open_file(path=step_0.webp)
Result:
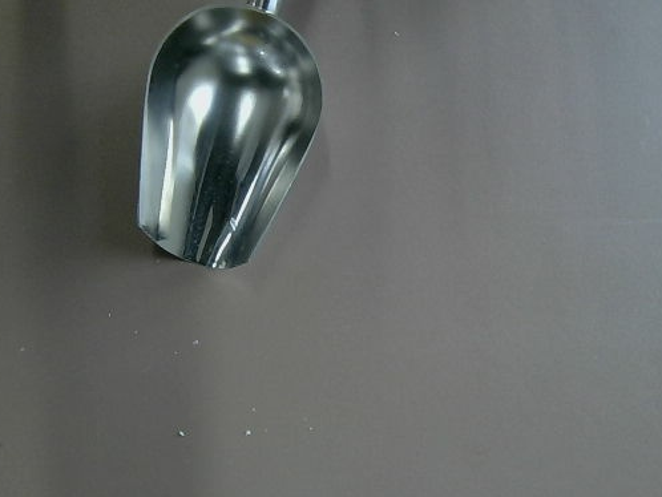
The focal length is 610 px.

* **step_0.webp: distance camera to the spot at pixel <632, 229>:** 38.6 centimetres
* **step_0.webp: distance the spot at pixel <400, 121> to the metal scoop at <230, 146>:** 10.8 centimetres
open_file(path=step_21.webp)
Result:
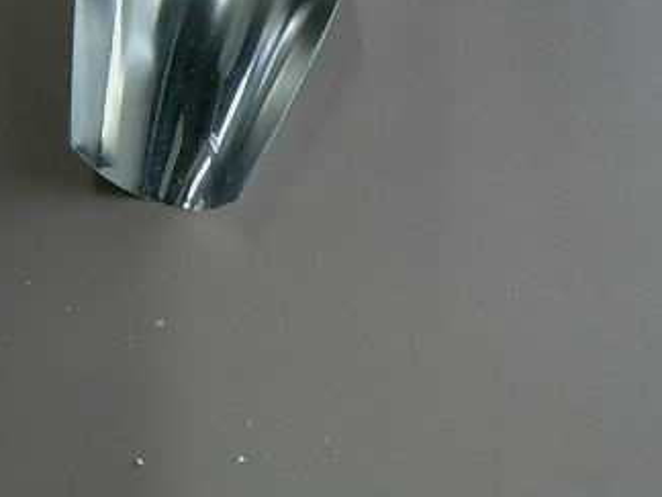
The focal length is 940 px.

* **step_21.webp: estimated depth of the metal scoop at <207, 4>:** 35.9 centimetres
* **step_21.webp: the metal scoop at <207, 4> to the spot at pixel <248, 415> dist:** 16.2 centimetres
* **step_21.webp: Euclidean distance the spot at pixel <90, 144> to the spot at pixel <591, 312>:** 20.8 centimetres
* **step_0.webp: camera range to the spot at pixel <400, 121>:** 38.8 centimetres
